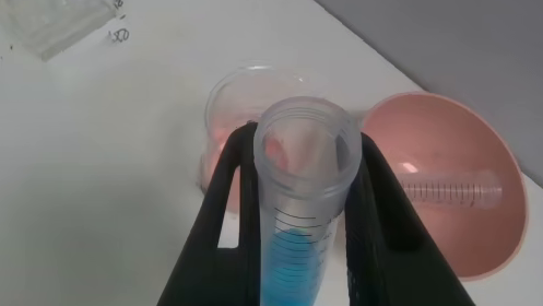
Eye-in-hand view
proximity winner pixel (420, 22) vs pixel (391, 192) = pixel (391, 192)
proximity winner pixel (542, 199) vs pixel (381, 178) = pixel (381, 178)
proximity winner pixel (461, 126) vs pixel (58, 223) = pixel (58, 223)
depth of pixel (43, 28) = 29.6 cm
